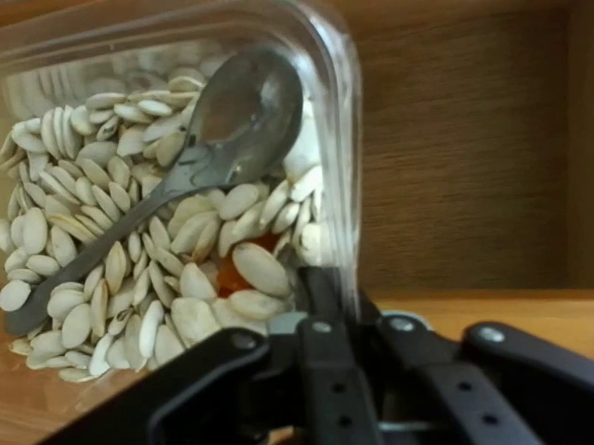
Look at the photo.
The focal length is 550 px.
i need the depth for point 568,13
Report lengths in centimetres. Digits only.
47.3
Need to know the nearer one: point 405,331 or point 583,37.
point 405,331
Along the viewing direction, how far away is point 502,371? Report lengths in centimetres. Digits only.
12.0
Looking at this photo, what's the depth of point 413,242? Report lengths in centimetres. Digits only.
50.2
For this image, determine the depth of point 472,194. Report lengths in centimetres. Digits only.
49.5
